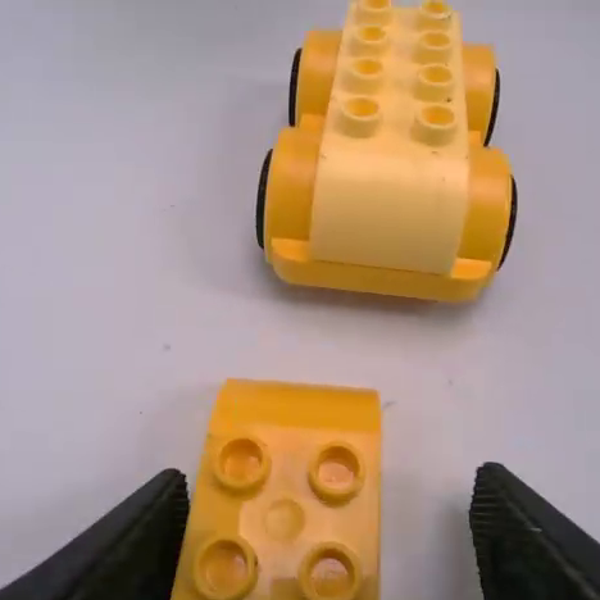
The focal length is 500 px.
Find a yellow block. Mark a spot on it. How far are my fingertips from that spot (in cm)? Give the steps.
Where the fingertips would meet: at (332, 494), depth ≈ 9.5 cm
Yellow block: at (281, 541), depth ≈ 7.8 cm
Ahead = object depth - fingertip depth = 7.8 - 9.5 = -1.7 cm
Right of the fingertips ≈ -0.8 cm
Down from the fingertips ≈ 0.1 cm
Straight-line distance = √(ahead² + right² + down²) = √((-1.7)² + (-0.8)² + 0.1²) = 1.9 cm
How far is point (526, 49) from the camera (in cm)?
20.4
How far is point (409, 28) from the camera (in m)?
0.132
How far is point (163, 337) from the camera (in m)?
0.123
